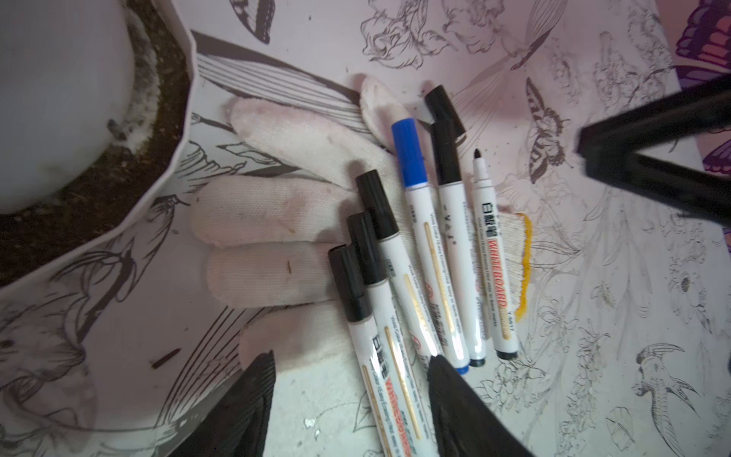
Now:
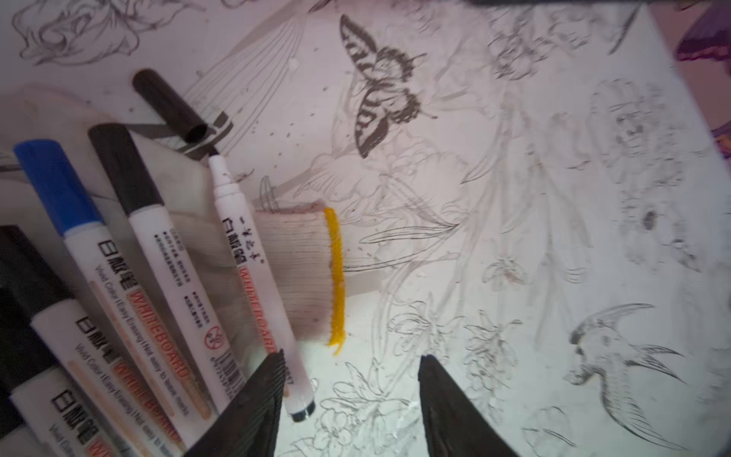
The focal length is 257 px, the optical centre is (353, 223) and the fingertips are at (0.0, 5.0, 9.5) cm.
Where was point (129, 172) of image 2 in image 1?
[450, 156]
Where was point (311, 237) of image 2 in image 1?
[514, 231]
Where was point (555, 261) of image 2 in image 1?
[631, 296]
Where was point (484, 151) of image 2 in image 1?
[597, 201]
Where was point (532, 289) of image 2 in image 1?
[617, 313]
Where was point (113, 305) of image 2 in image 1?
[434, 243]
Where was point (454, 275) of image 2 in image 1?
[575, 287]
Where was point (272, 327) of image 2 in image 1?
[505, 287]
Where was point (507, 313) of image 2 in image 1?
[602, 326]
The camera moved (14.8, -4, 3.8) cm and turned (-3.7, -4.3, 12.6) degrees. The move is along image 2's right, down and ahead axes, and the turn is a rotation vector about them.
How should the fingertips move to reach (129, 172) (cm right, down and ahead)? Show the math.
Same point in image 1: (450, 156)
Lens distortion: small
Without the rotation = (450, 156) rotated by (3.7, 4.3, -12.6) degrees = (455, 113)
Disparity in x = 455 − 129 = 326 px
Pixels from centre = 455 − 353 = 102 px
Depth = (focal length × move right − pixels from centre × move ahead) ÷ disparity = (257 × 14.8 − 102 × 3.8) ÷ 326 = (3803.6 − 387.6) ÷ 326 = 3416 ÷ 326 = 10.5 cm
Right of the camera = (x − centre x) × depth ÷ focal length = (129 − 353) × 10.5 ÷ 257 = -9.2 cm
Down from the camera = (y − centre y) × depth ÷ focal length = (172 − 223) × 10.5 ÷ 257 = -2.1 cm
Offset = (right, down, depth) − fingertips = (-9.2, -2.1, 10.5) − (0.0, 5.0, 9.5) = (-9.2, -7.1, 1.0) cm
Between the fingers? no
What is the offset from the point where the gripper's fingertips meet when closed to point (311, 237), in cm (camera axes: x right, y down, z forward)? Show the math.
Same point in image 1: (514, 231)
Lens distortion: small
Without the rotation = (514, 231) rotated by (3.7, 4.3, -12.6) degrees = (539, 175)
Disparity in x = 539 − 311 = 228 px
Pixels from centre = 539 − 353 = 186 px
Depth = (focal length × move right − pixels from centre × move ahead) ÷ disparity = (257 × 14.8 − 186 × 3.8) ÷ 228 = (3803.6 − 706.8) ÷ 228 = 3096.8 ÷ 228 = 13.6 cm
Right of the camera = (x − centre x) × depth ÷ focal length = (311 − 353) × 13.6 ÷ 257 = -2.2 cm
Down from the camera = (y − centre y) × depth ÷ focal length = (237 − 223) × 13.6 ÷ 257 = 0.7 cm
Offset = (right, down, depth) − fingertips = (-2.2, 0.7, 13.6) − (0.0, 5.0, 9.5) = (-2.2, -4.3, 4.1) cm
Between the fingers? no
